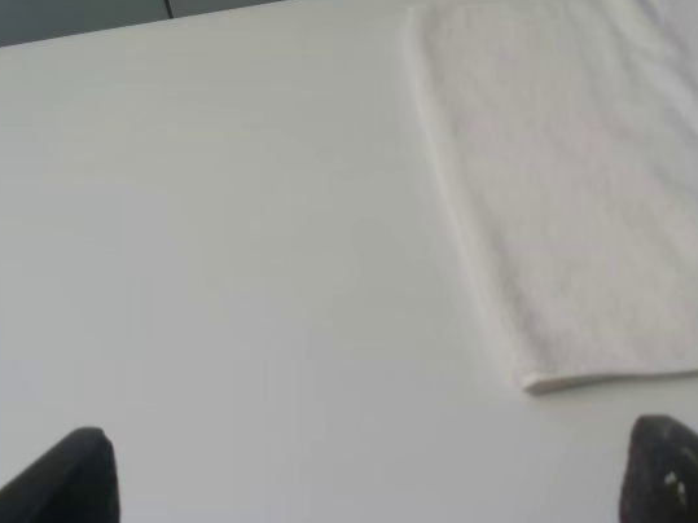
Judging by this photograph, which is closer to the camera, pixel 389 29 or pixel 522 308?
pixel 522 308

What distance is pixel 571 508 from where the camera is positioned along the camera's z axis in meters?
0.381

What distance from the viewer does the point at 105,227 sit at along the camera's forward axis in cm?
50.9

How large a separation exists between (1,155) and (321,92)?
0.764 feet

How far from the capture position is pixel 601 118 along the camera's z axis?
53.6cm

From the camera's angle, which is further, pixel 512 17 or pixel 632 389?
pixel 512 17

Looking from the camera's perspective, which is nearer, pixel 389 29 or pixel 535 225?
pixel 535 225

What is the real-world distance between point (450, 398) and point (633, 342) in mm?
106

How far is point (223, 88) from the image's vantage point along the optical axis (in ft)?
1.946

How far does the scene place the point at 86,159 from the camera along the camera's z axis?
550mm

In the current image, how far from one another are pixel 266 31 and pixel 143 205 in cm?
20.1

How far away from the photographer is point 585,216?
48.7 centimetres

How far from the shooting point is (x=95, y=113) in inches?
22.92

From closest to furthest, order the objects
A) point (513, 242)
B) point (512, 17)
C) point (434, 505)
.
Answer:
point (434, 505) → point (513, 242) → point (512, 17)

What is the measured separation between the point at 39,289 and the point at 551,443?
309 millimetres

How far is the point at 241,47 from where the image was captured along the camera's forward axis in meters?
0.625

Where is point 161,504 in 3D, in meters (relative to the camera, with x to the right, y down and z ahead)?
(-0.093, 0.120, 0.390)

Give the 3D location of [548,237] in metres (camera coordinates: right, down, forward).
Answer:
(0.120, -0.015, 0.480)

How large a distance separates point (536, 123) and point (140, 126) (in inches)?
11.04

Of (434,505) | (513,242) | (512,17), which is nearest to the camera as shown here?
(434,505)

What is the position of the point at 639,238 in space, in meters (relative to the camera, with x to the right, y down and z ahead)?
(0.172, -0.014, 0.475)

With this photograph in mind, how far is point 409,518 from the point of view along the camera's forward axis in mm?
380
